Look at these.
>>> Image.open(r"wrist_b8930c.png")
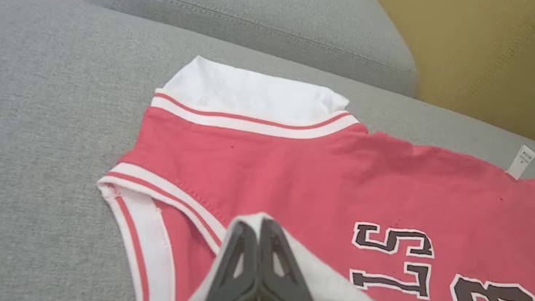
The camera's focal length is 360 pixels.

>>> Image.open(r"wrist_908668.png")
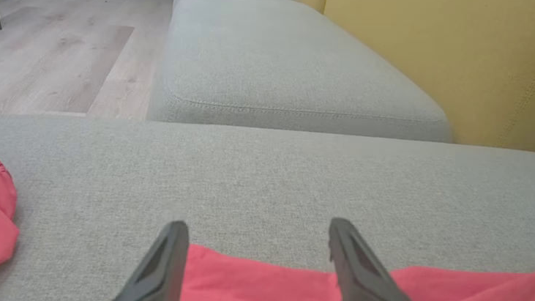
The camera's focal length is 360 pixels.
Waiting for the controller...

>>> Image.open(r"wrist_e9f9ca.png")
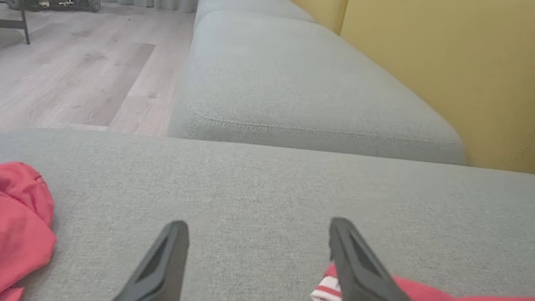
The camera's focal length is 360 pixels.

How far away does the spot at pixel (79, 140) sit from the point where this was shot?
Roughly 41.0 cm

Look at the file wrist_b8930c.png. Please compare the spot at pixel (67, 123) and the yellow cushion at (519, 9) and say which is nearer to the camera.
The spot at pixel (67, 123)

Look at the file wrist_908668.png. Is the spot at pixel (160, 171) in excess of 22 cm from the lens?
Yes

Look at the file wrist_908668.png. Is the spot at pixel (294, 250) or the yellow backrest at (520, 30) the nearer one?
The spot at pixel (294, 250)

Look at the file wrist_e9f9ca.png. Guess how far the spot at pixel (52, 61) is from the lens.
Roughly 174.5 cm

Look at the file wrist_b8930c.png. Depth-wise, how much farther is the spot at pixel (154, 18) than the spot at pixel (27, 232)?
Roughly 33.1 cm

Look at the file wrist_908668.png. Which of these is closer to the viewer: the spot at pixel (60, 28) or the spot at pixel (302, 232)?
The spot at pixel (302, 232)

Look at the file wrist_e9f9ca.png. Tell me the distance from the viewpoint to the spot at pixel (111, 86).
Roughly 156.3 cm

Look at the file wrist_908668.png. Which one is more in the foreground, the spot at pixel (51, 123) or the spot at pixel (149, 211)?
The spot at pixel (149, 211)

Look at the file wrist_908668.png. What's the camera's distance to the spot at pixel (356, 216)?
Roughly 29.2 cm

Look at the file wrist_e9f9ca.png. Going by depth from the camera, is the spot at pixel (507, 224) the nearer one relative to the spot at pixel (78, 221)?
No

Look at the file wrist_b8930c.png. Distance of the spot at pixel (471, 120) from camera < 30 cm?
No

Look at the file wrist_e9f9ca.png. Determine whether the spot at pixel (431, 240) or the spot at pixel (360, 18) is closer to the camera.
The spot at pixel (431, 240)

